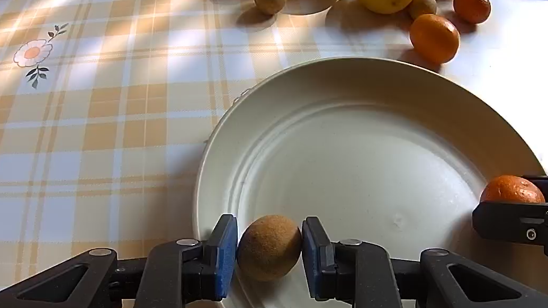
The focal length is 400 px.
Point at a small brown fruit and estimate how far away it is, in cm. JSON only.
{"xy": [269, 248], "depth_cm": 13.6}
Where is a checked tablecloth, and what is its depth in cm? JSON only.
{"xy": [10, 117], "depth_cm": 20.9}
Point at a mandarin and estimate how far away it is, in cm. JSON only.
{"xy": [513, 190], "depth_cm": 16.8}
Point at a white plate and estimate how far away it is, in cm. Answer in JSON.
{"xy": [359, 112], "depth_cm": 22.9}
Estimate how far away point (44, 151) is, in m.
0.198
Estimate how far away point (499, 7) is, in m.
0.360
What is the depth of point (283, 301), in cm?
15.7
